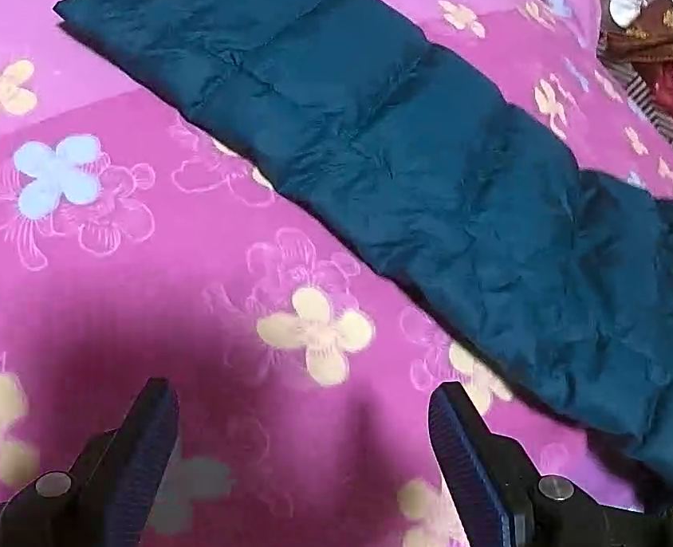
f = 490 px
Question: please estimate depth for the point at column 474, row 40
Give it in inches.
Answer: 12.6

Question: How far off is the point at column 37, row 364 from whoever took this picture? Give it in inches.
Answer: 5.1

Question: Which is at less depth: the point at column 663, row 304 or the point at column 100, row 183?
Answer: point at column 100, row 183

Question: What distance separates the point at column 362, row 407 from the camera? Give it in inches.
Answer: 6.7

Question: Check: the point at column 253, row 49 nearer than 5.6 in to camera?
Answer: no

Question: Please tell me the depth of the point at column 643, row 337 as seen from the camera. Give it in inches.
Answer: 8.0

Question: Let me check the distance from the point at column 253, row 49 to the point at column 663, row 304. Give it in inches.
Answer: 9.3

